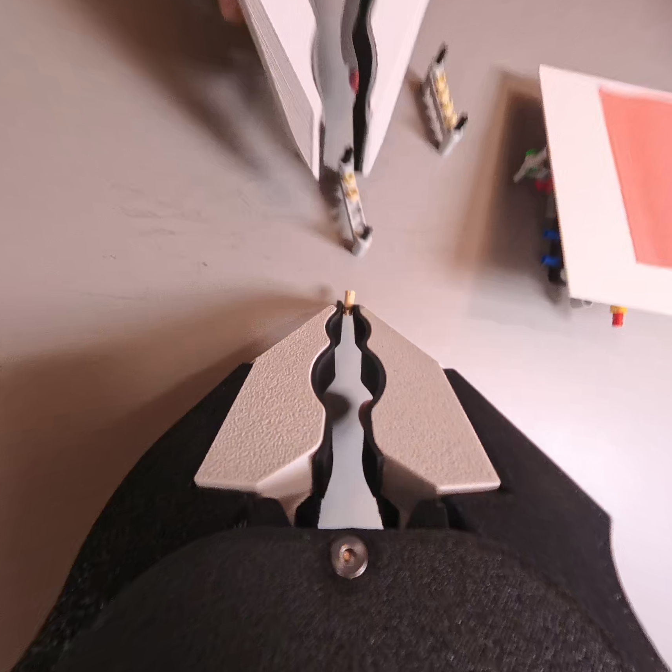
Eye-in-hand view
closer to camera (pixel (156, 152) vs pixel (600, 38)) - pixel (156, 152)
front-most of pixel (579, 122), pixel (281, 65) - pixel (281, 65)
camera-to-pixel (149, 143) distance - 16.1 cm
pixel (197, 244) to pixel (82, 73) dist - 10.1 cm
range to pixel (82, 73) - 16.1 cm
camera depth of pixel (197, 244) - 15.8 cm
